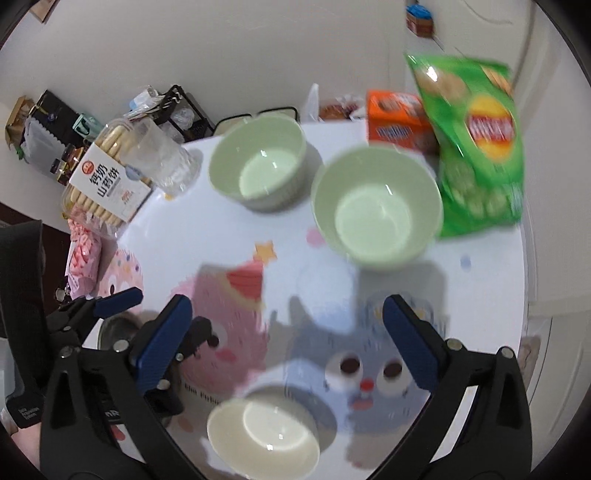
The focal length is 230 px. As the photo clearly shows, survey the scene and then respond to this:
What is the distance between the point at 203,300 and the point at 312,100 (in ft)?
2.533

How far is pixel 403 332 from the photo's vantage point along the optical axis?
8.2 centimetres

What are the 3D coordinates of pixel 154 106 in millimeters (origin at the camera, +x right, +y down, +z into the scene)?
(-571, -548, 755)

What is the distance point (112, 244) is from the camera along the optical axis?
36.9 cm

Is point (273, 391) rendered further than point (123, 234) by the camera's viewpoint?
No

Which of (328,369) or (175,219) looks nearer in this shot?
(328,369)

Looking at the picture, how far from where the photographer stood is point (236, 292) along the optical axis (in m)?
0.258

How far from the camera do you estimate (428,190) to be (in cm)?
17.5

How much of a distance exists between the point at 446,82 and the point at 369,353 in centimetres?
26.7

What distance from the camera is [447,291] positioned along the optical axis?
18.7cm

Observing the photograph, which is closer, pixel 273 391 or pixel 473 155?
pixel 473 155

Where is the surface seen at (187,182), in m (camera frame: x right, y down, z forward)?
(-0.154, -0.077, 0.327)

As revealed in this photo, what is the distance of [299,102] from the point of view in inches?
35.60

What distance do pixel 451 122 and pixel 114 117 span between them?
5.119 ft

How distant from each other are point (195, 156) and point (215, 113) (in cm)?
83.6

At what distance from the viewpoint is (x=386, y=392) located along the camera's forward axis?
17.4 centimetres

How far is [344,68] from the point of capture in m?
0.683

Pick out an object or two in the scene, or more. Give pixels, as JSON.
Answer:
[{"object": "cream bowl", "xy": [262, 439]}]
